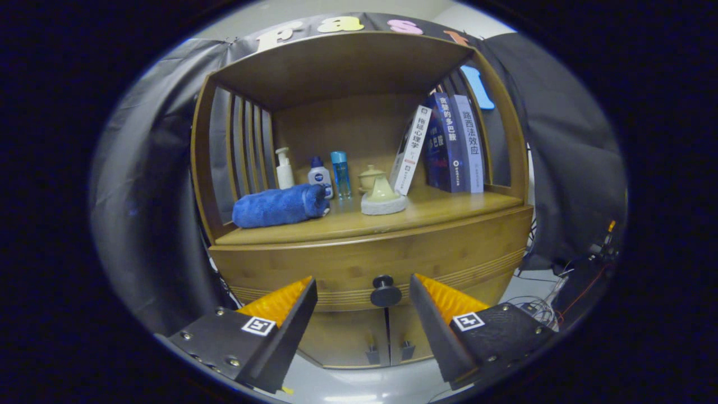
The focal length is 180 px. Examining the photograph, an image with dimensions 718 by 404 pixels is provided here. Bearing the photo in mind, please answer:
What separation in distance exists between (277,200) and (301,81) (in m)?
0.357

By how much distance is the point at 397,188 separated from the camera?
40.8cm

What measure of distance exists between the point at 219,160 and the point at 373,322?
0.742 m

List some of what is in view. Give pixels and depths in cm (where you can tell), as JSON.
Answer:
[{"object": "small blue-and-white bottle", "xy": [320, 177], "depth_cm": 47.8}, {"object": "rolled blue towel", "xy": [279, 206], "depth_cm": 27.3}, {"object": "white pump bottle", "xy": [284, 168], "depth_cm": 45.8}, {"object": "countertop", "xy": [449, 209], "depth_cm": 26.3}, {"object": "small pale pot", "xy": [370, 177]}]

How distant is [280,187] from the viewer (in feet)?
1.547

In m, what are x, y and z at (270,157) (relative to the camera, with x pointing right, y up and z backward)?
(-0.271, 0.173, -0.472)

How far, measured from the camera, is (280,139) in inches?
20.09

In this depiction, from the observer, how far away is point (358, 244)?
0.216 m

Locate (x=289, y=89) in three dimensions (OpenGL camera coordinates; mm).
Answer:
(-196, 368, -360)

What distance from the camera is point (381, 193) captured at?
281mm

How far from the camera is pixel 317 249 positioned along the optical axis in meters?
0.216

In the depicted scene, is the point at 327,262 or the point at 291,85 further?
the point at 291,85

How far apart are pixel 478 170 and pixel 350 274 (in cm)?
33.4

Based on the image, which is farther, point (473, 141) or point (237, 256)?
point (473, 141)

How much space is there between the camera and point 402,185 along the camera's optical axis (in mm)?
404

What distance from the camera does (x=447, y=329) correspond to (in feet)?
0.212

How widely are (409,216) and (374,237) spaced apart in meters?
0.069

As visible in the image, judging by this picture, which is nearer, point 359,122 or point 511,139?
point 511,139
